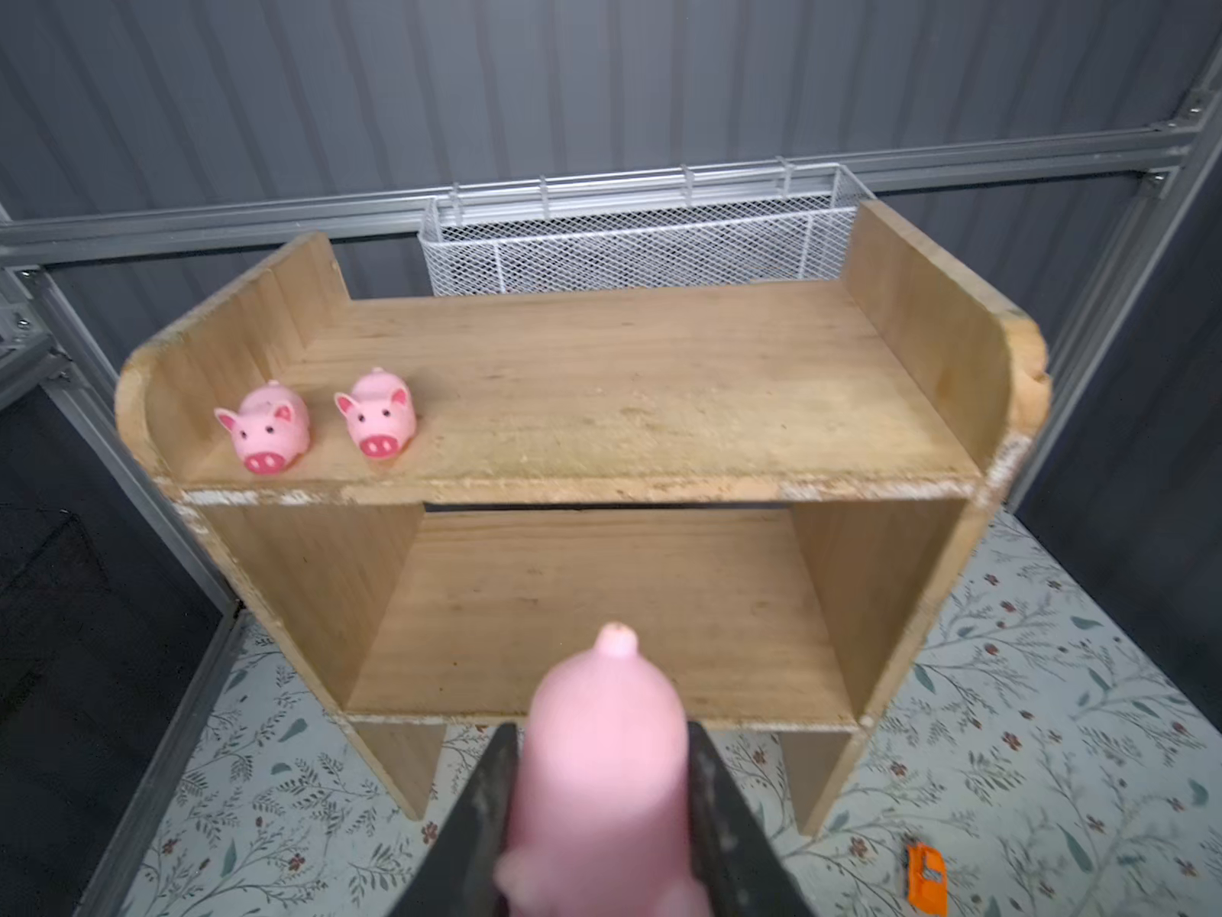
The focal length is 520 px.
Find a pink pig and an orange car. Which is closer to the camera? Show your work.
Pink pig: pixel (269, 428), depth ≈ 24.1 cm
Orange car: pixel (926, 861), depth ≈ 44.5 cm
Compare the depths: 24.1 < 44.5
Answer: pink pig
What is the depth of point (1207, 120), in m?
0.511
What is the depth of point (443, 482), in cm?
24.1
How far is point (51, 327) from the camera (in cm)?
52.6
